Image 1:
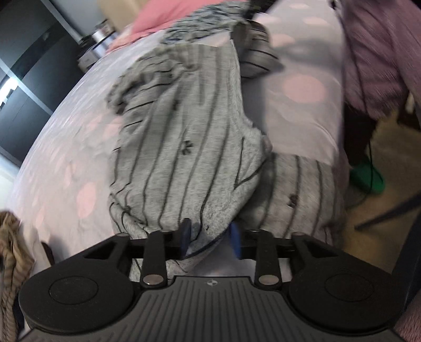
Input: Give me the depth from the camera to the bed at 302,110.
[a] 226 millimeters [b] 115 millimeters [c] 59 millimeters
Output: a
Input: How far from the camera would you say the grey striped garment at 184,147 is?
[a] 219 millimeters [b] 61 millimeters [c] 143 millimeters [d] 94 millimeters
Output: a
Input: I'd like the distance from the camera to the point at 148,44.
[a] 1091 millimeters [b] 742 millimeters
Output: b
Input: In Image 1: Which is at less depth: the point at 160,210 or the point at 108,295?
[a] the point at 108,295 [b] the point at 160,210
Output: a
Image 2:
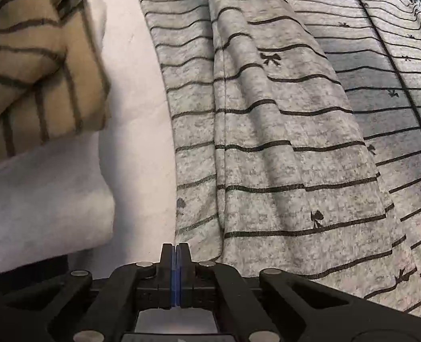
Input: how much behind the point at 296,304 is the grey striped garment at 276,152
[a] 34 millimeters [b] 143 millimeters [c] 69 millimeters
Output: b
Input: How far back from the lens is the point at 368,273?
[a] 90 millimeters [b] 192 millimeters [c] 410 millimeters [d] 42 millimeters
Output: b
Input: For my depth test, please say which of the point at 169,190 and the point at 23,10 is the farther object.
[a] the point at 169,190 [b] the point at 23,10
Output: a
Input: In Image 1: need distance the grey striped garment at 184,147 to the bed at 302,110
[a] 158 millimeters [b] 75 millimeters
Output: a
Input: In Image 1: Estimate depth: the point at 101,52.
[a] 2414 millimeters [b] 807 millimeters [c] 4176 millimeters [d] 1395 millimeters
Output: d
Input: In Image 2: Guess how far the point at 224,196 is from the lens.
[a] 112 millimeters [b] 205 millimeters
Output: b
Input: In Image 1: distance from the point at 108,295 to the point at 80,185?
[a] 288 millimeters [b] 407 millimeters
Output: b
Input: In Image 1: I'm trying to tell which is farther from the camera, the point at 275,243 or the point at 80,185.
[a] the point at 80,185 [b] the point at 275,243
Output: a
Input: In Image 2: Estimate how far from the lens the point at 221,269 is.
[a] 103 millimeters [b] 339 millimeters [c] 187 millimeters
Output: a
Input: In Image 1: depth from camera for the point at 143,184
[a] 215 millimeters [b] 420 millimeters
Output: a
